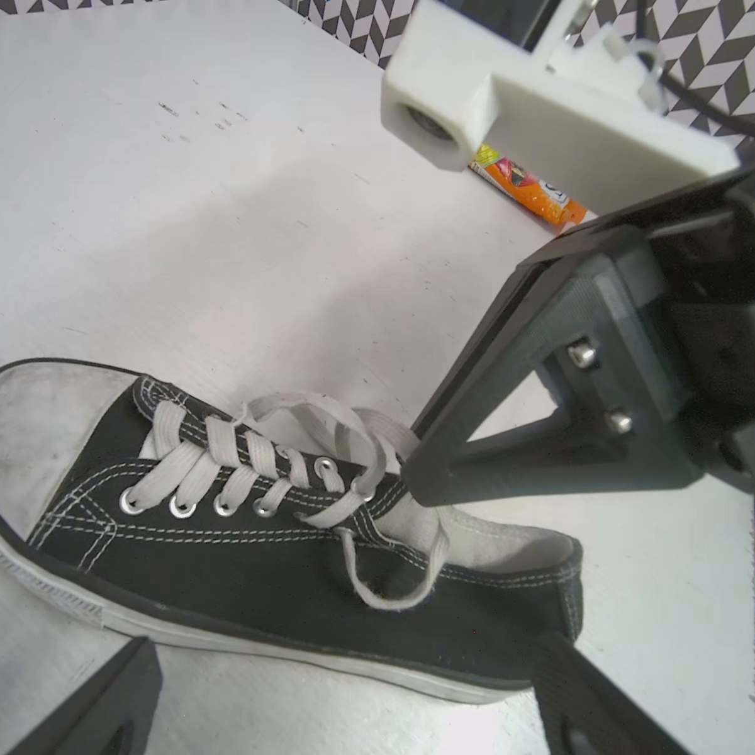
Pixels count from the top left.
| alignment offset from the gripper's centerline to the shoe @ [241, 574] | left 1.2 in, down 1.7 in |
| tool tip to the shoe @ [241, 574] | 3.0 in |
